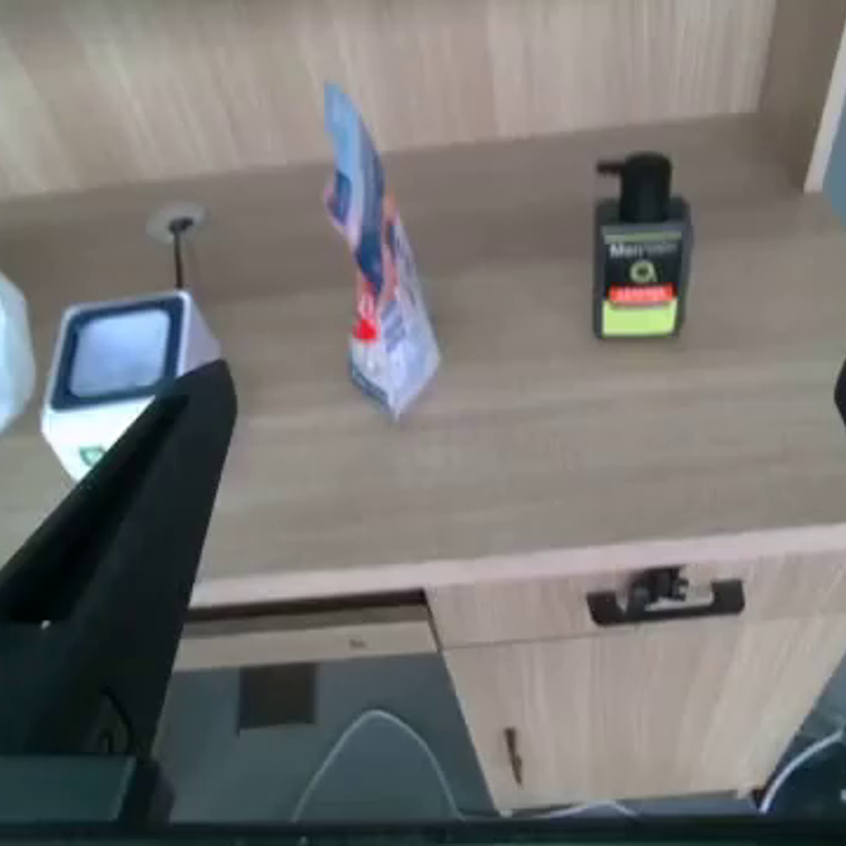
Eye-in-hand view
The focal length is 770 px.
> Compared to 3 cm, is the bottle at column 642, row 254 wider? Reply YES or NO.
YES
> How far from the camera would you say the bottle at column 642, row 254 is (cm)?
around 52.2 cm
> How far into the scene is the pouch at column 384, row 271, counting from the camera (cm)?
around 46.9 cm
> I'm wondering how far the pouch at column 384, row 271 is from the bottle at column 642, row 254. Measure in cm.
around 17.9 cm
